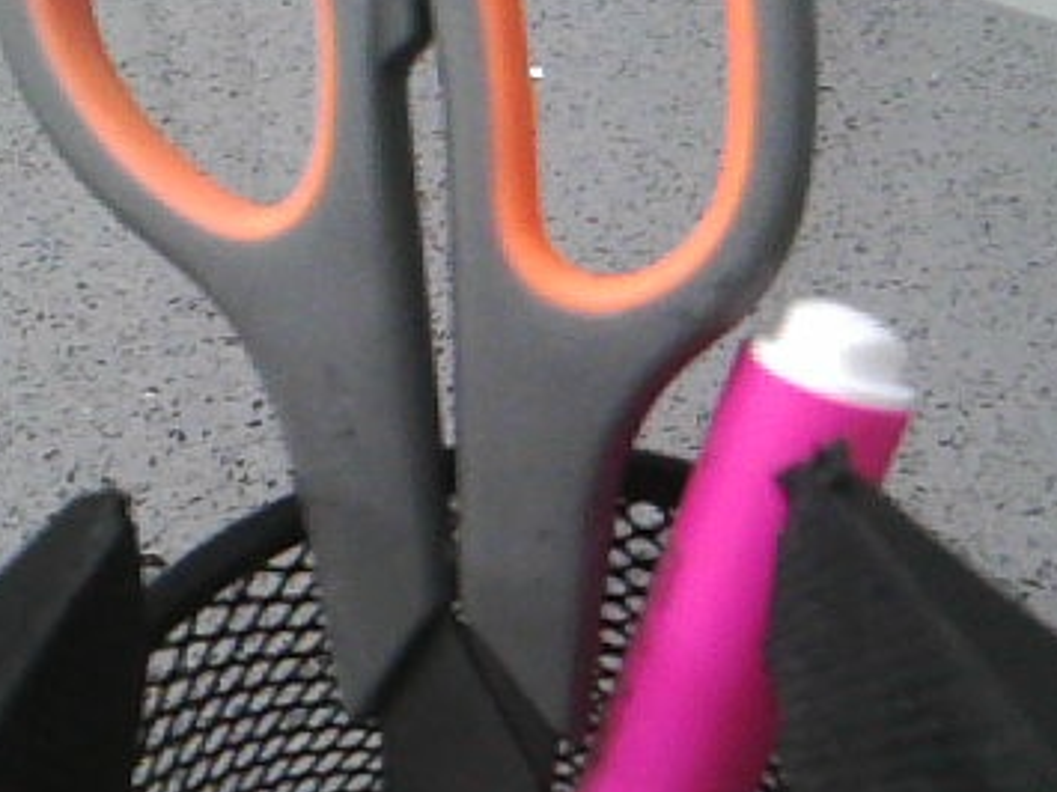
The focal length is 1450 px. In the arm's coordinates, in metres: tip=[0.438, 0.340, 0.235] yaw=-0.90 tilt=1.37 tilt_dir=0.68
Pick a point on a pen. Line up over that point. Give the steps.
Pen: at (689, 727)
Where the gripper would land: (485, 673)
Gap right in the image ≈ 0.017 m
Gap up in the image ≈ -0.003 m
Image right, in the arm's axes = (cos(yaw), sin(yaw)) = (cos(-0.90), sin(-0.90)) = (0.622, -0.783)
Image up, in the arm's axes = (-sin(yaw), cos(yaw)) = (0.783, 0.622)
Move = gap right · image right + gap up · image up = 0.017 · (0.622, -0.783) + (-0.003) · (0.783, 0.622) = (0.008, -0.015) m
Target = tip + move = (0.438, 0.340) + (0.008, -0.015) = (0.446, 0.325) m
Distance to move = √(0.008² + (-0.015)²) = 0.017 m
Lined up before moving (within 0.02 m)? 0.017 < 0.02, so yes
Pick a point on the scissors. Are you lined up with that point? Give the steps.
Scissors: at (460, 591)
Where the gripper would land: (485, 673)
Gap right in the image ≈ -0.002 m
Gap up in the image ≈ 0.005 m
Image right, in the arm's axes = (cos(yaw), sin(yaw)) = (cos(-0.90), sin(-0.90)) = (0.622, -0.783)
Image up, in the arm's axes = (-sin(yaw), cos(yaw)) = (0.783, 0.622)
Move = gap right · image right + gap up · image up = -0.002 · (0.622, -0.783) + 0.005 · (0.783, 0.622) = (0.003, 0.005) m
Target = tip + move = (0.438, 0.340) + (0.003, 0.005) = (0.441, 0.345) m
Distance to move = √(0.003² + 0.005²) = 0.006 m
Lined up (within 0.02 m)? 0.006 < 0.02, so yes
